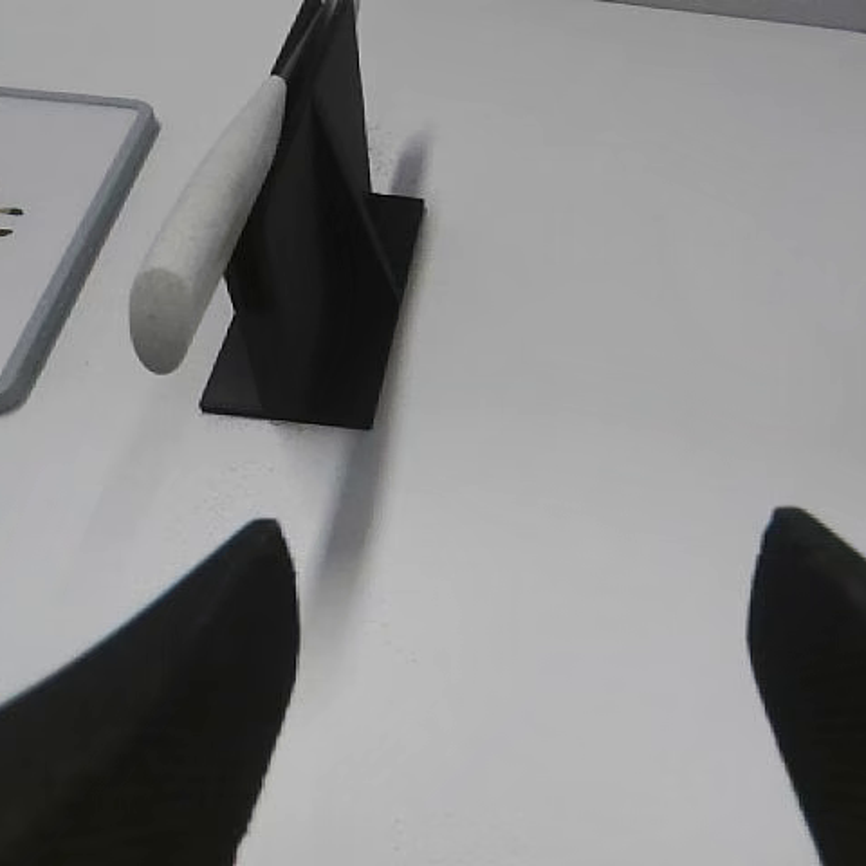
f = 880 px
If the hand keeps moving straight where it points, how far until the fingertips are level with the handle? (Unit: millimetres)
172 mm

To center the handle on the gripper's axis, what sideways and vertical motion is required? (Unit: millimetres)
left: 96 mm, up: 6 mm

